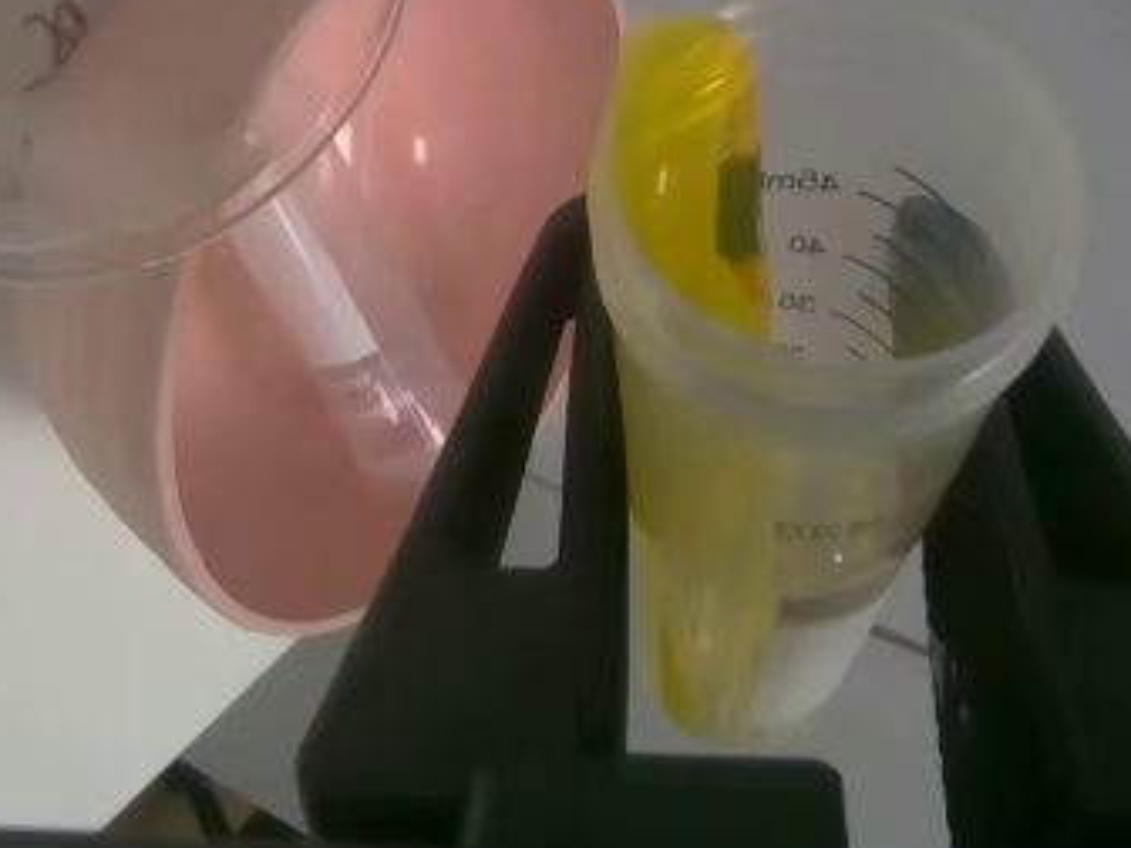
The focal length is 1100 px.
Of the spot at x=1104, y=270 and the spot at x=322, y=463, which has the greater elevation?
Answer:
the spot at x=1104, y=270
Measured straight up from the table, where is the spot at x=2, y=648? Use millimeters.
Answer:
0 millimetres
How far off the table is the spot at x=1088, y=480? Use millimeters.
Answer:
189 millimetres
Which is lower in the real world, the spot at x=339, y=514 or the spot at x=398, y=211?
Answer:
the spot at x=398, y=211
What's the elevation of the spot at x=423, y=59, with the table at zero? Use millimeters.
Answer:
34 millimetres
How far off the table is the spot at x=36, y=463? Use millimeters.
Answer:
0 millimetres
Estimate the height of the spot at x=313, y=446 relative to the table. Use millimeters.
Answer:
41 millimetres
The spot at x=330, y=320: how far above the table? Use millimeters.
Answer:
41 millimetres
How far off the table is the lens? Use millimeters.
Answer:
181 millimetres
